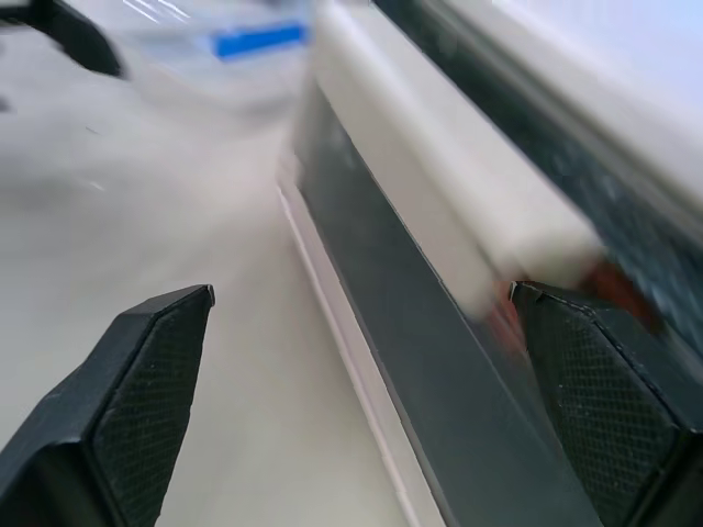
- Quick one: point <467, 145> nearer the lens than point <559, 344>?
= No.
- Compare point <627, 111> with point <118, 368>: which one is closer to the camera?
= point <118, 368>
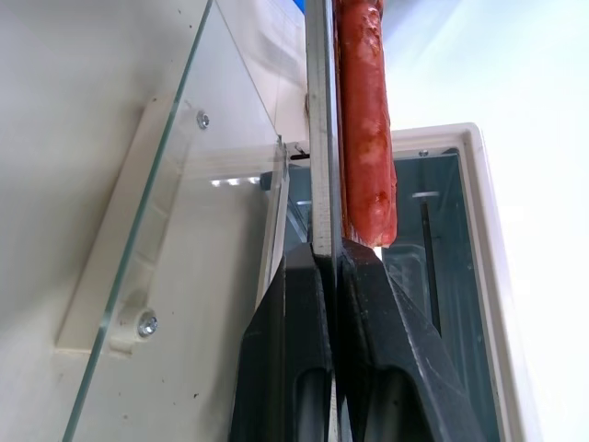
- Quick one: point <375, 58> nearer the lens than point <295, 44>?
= Yes.
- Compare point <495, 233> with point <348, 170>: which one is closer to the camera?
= point <348, 170>
